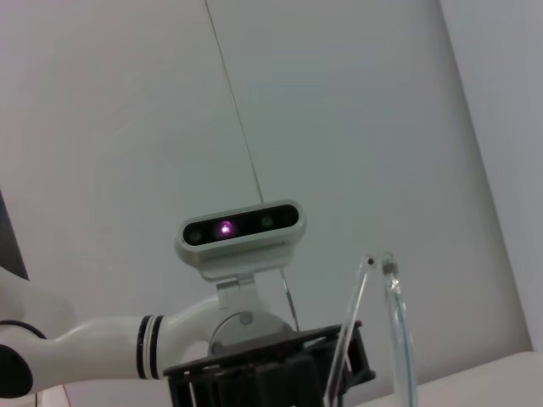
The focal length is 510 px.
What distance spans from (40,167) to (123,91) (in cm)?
17.8

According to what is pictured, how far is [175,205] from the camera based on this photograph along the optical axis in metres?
0.827

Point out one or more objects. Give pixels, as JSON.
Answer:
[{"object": "glasses", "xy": [394, 340]}]

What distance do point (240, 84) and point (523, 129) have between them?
41.9cm

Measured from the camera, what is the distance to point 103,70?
809mm

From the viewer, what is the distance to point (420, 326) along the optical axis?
2.825 feet

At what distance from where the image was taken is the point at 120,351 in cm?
45.7

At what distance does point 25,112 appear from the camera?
0.814m

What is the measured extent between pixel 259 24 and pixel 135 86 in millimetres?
217

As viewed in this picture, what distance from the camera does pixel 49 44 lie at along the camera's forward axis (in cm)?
80.4

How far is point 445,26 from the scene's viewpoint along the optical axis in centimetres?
81.5

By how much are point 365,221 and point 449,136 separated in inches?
7.55

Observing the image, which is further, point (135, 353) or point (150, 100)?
point (150, 100)

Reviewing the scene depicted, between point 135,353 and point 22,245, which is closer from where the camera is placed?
point 135,353

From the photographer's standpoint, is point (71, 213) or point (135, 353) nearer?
point (135, 353)

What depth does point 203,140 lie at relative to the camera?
82.1cm

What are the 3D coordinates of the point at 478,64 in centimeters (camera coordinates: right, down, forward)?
(29.6, -20.6, 76.4)

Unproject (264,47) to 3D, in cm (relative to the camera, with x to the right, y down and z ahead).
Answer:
(-2.0, -24.6, 80.9)
